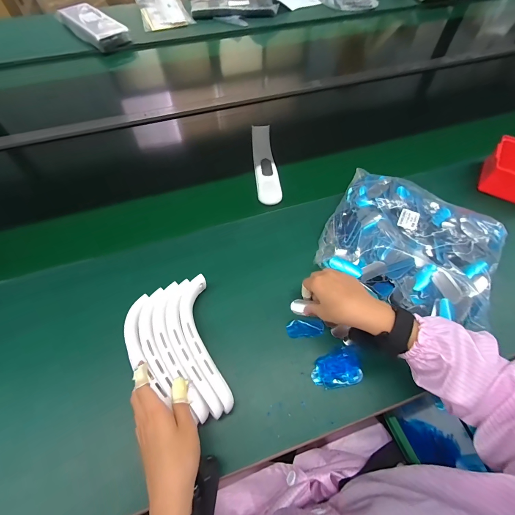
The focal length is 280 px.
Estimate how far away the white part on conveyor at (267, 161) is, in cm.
62.4
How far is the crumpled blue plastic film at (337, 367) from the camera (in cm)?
41.6
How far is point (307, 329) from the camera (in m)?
0.450
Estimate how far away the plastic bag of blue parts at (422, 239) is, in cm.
50.5
